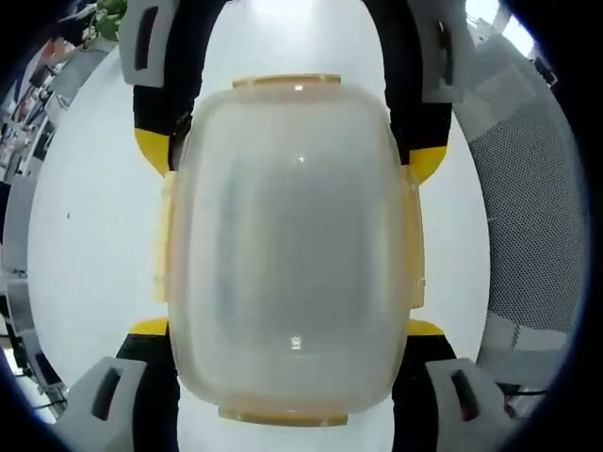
(1) what is distance of the surface at (x=145, y=243) to the camera
Give it in millimeters. Answer in JSON.
Solution: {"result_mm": 154}
(2) Which is nearest the camera out of the surface at (x=254, y=60) and the surface at (x=182, y=105)? Answer in JSON.
Solution: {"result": "surface at (x=182, y=105)"}
(3) Tell me the distance between the camera and the surface at (x=160, y=137). Give it in millimeters. Answer in JSON.
Solution: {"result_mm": 69}
(4) Tell me the distance from the viewpoint to the surface at (x=464, y=269). Give it in millimeters. Answer in JSON.
Solution: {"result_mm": 136}
